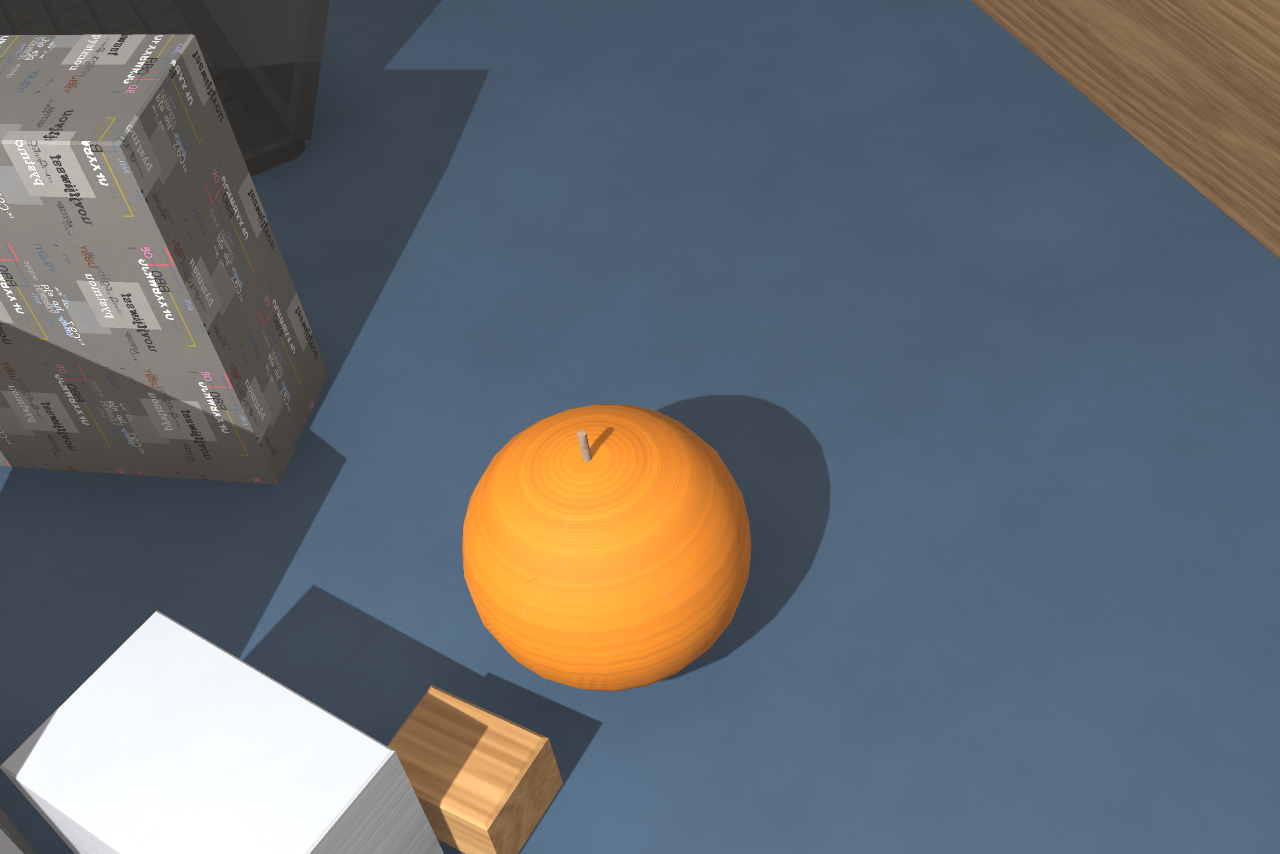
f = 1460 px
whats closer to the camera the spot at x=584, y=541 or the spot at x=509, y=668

spot at x=584, y=541

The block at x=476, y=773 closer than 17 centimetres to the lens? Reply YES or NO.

NO

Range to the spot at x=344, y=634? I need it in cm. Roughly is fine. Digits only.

46

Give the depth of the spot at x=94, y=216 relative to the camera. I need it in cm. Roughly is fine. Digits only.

43

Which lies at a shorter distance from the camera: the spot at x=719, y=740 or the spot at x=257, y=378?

spot at x=719, y=740

